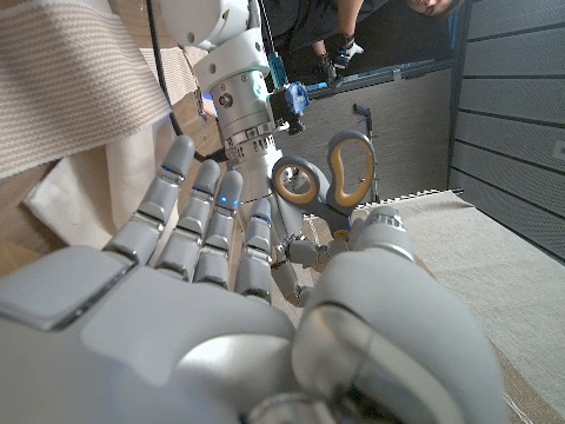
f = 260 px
| the point at (526, 34) z-depth (m) | 1.54 |
| farther from camera (the point at (439, 63) vs the scissors @ (338, 177)) | point at (439, 63) |
| distance camera to the point at (467, 134) (m) | 2.02 |
| distance from the scissors @ (338, 177) to the point at (439, 63) (m) | 2.17 |
